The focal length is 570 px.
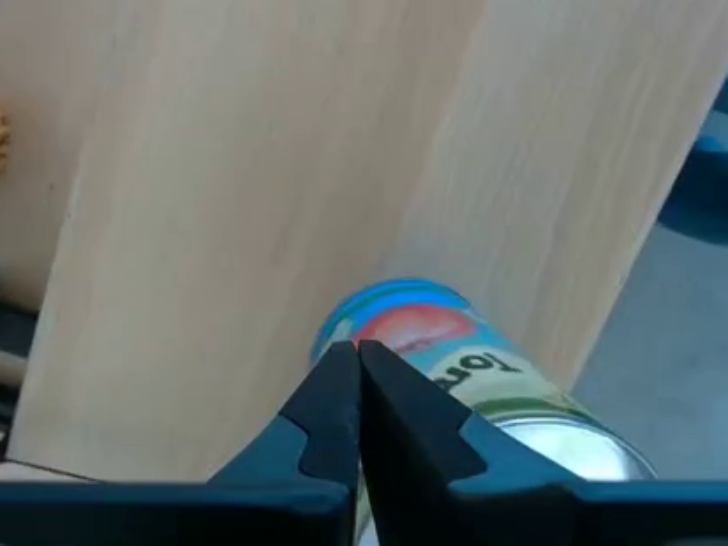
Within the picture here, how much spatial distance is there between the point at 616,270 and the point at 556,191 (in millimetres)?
40

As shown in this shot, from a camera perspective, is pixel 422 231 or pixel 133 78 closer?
pixel 133 78

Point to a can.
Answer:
(468, 383)

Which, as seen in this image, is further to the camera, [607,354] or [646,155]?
[607,354]

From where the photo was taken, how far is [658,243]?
1.304 metres

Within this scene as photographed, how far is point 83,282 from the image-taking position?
0.185m

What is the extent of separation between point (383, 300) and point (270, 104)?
74 mm

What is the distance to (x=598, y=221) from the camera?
0.707 ft

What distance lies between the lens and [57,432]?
199mm

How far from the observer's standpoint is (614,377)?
54.44 inches

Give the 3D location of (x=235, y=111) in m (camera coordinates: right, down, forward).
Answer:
(-0.042, -0.052, 0.180)

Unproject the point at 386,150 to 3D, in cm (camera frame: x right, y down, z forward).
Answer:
(0.7, -4.1, 19.3)

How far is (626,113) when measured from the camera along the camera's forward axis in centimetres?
20.7

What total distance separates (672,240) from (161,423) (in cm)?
132.7

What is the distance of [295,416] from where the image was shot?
0.072m

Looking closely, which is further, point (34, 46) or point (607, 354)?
point (607, 354)

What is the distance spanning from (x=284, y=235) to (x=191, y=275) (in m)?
0.035

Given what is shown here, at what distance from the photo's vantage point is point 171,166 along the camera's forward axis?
180 millimetres
